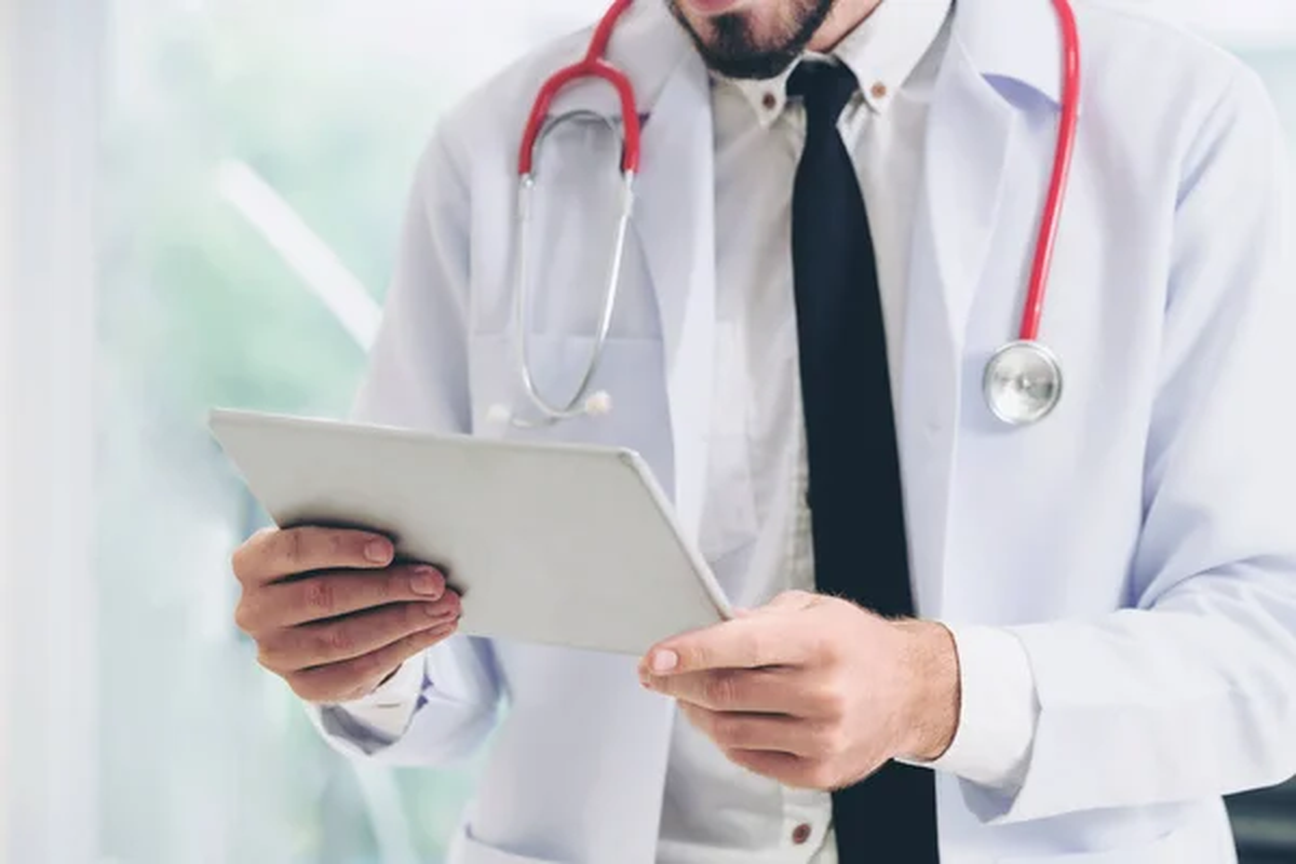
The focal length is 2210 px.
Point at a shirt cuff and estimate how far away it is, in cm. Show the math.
Position in the image: (992, 711)
Edge pixels: (990, 787), (994, 629)
Span in the image = √((994 − 990)² + (787 − 629)²) = 158 px
Actual span ≈ 8.2 cm
Distance = focal length × actual span ÷ span in the image = 2210 × 8.2 ÷ 158 = 114.7 cm
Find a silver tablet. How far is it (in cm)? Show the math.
Position in the image: (495, 523)
Edge pixels: (210, 424), (729, 610)
Span in the image = √((729 − 210)² + (610 − 424)²) = 551 px
Actual span ≈ 26.7 cm
Distance = focal length × actual span ÷ span in the image = 2210 × 26.7 ÷ 551 = 107.1 cm
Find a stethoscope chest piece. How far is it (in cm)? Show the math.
Position in the image: (1022, 383)
Edge pixels: (1011, 424), (1033, 342)
Span in the image = √((1033 − 1011)² + (424 − 342)²) = 85 px
Actual span ≈ 4.7 cm
Distance = focal length × actual span ÷ span in the image = 2210 × 4.7 ÷ 85 = 122.2 cm
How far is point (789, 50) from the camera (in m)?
1.29
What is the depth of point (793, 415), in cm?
128.0
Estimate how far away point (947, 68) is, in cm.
128.2
